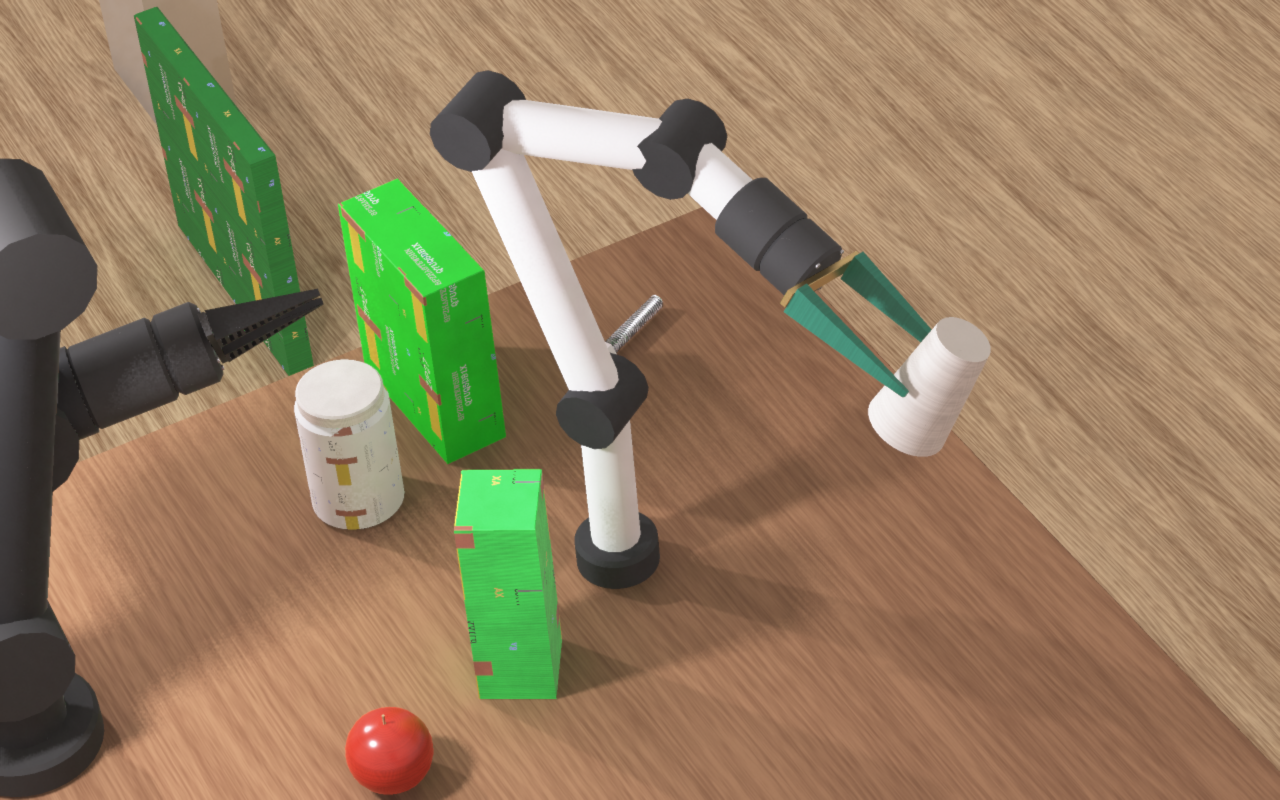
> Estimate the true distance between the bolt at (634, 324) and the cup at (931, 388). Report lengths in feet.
2.1 ft
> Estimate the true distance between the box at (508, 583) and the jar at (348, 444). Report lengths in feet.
0.9 ft
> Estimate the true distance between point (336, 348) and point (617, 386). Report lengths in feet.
5.5 ft
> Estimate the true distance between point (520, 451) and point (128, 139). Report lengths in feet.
6.2 ft
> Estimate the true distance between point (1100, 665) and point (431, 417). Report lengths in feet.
2.2 ft
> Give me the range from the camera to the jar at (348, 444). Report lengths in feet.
9.4 ft
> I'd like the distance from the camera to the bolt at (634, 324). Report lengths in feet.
10.2 ft
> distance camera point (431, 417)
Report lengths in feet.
9.8 ft
